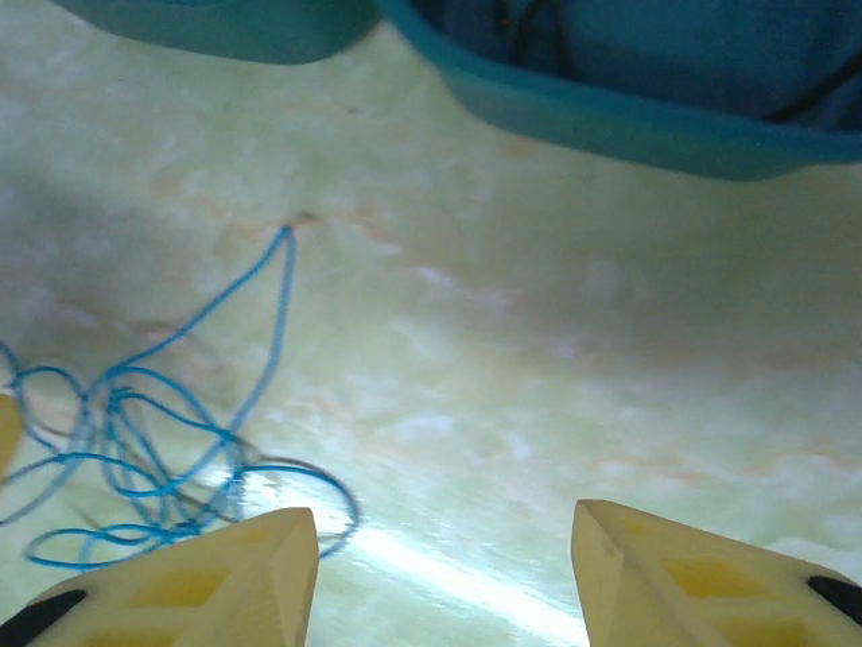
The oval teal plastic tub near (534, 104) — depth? 129 millimetres
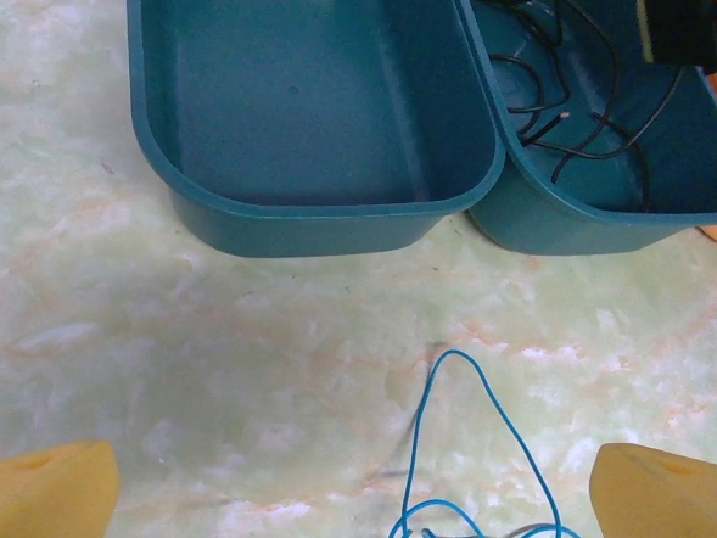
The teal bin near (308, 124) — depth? 277 millimetres
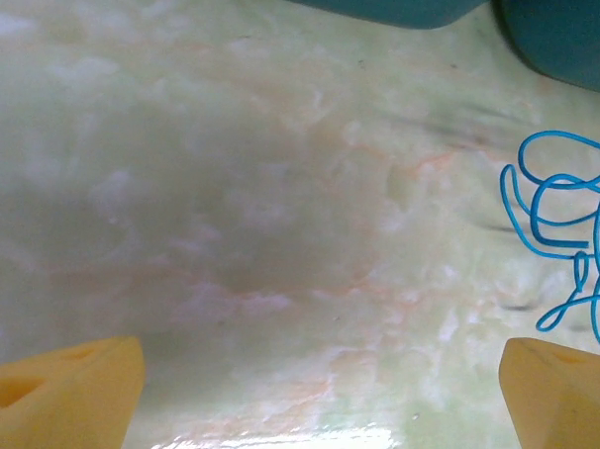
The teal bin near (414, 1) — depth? 148 millimetres
